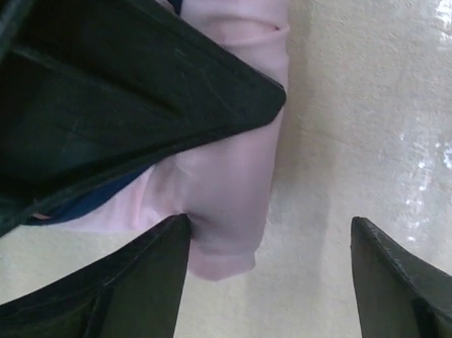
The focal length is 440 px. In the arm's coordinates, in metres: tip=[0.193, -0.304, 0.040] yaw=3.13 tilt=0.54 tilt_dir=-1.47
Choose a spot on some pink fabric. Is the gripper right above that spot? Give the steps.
Pink fabric: pixel (208, 182)
Where the gripper would land: (271, 212)
Error right in the picture ≈ -0.020 m
Error up in the picture ≈ 0.015 m
Picture right, in the arm's axes = (cos(yaw), sin(yaw)) = (cos(3.13), sin(3.13)) = (-1.000, 0.012)
Picture up, in the arm's axes = (-sin(yaw), cos(yaw)) = (-0.012, -1.000)
Move = error right × picture right + error up × picture up = -0.020 × (-1.000, 0.012) + 0.015 × (-0.012, -1.000) = (0.020, -0.015) m
Goal = tip + move = (0.193, -0.304) + (0.020, -0.015) = (0.213, -0.319) m
Distance to move = √(0.020² + (-0.015)²) = 0.025 m
Lined up (within 0.02 m)? 0.025 ≥ 0.02, so no
